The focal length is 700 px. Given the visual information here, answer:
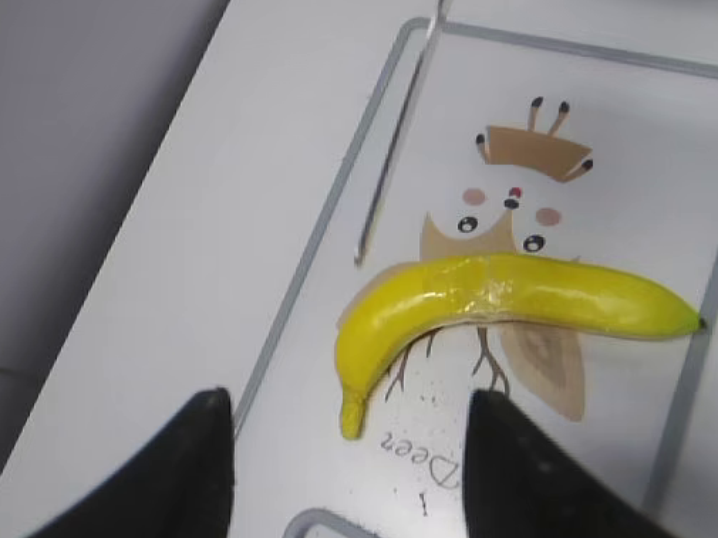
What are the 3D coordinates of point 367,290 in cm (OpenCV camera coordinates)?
(0.5, 1.2, 39.8)

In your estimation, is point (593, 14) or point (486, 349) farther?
point (593, 14)

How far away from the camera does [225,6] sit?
1.619ft

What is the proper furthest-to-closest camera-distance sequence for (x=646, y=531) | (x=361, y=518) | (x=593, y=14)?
(x=593, y=14) > (x=361, y=518) > (x=646, y=531)

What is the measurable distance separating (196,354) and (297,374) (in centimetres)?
7.0

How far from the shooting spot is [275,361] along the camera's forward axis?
404 millimetres

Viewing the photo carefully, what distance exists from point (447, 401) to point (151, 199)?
23.8cm

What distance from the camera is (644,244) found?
360 millimetres

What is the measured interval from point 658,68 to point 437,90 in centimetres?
11.9

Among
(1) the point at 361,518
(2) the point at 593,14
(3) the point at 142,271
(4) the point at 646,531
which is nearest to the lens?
(4) the point at 646,531

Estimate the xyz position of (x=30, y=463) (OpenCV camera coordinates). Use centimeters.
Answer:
(-20.8, 12.3, 44.1)

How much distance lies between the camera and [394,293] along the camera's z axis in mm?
360

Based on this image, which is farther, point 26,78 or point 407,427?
point 26,78

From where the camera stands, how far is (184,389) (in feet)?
1.382

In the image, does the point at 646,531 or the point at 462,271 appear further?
the point at 462,271

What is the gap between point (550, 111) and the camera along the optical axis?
1.286 feet

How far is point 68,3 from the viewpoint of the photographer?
43.1cm

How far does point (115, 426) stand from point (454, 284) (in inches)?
9.07

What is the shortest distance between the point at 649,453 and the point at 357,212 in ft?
0.646

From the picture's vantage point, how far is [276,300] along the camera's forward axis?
0.416 metres

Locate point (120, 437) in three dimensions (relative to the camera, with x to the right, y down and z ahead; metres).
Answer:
(-0.146, 0.104, 0.426)

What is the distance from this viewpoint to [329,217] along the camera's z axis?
0.417m

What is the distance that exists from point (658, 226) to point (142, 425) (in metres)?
0.313
